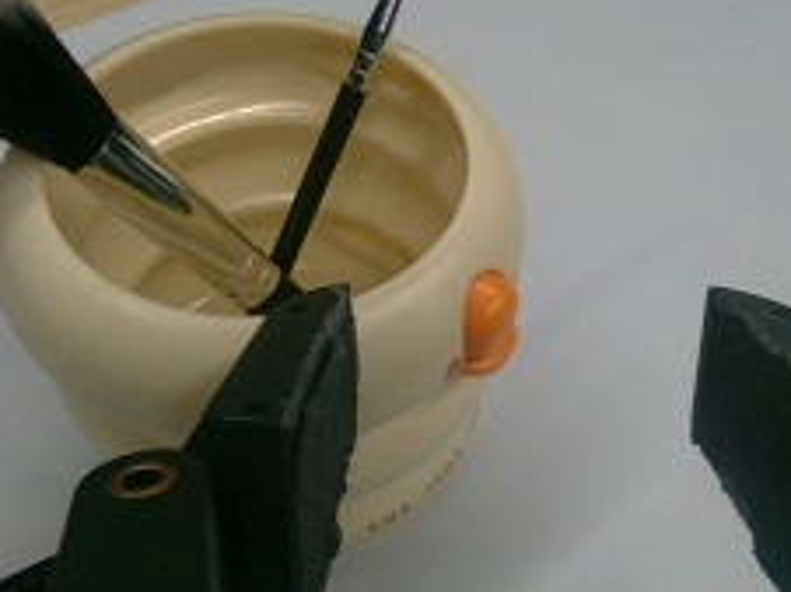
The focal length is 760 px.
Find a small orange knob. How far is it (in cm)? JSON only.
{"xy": [491, 327], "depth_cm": 13.7}
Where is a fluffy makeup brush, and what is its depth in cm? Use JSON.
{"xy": [1, 64], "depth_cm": 11.8}
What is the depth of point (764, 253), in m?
0.28
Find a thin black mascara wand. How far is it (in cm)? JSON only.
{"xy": [358, 50], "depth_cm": 16.0}
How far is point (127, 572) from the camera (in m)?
0.06
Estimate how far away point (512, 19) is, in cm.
34.6
